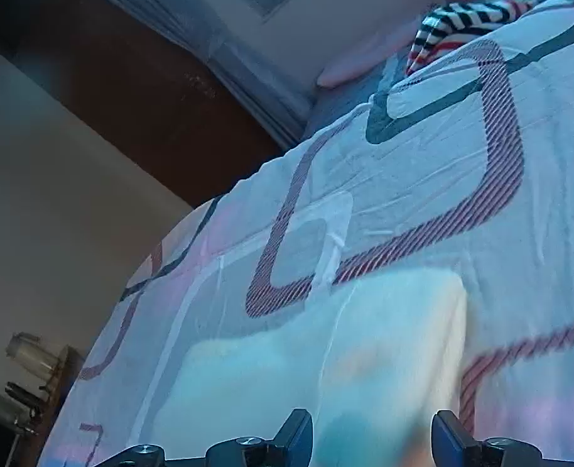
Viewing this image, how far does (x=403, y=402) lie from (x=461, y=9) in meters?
0.908

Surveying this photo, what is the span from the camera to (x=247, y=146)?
7.800 ft

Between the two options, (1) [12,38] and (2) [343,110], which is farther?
(1) [12,38]

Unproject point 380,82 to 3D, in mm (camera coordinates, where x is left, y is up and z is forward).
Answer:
(-274, 478, 1402)

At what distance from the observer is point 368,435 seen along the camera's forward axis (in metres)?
0.138

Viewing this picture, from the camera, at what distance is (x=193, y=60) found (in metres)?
2.112

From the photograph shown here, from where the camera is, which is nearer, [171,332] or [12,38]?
[171,332]

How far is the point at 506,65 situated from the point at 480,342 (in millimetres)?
240

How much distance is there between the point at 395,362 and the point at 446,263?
0.094 metres

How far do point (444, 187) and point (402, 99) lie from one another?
0.168 m

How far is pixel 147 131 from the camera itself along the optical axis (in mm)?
2517

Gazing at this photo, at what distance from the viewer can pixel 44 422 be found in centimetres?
169.6

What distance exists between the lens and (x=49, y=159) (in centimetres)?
241.2

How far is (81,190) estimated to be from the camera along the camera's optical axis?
2.489 m

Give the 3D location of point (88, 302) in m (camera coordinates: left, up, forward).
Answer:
(1.050, -0.319, 2.287)

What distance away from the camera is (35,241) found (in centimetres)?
221.5

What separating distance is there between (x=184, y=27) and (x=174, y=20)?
59 mm

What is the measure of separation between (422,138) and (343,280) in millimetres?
128

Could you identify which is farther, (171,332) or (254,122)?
(254,122)

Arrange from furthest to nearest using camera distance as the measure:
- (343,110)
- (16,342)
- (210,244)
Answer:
(16,342)
(343,110)
(210,244)

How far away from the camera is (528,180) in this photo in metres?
0.223

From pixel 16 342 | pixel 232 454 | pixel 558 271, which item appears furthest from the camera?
pixel 16 342

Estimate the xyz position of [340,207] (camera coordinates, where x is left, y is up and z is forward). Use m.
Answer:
(-0.042, 0.020, 0.370)
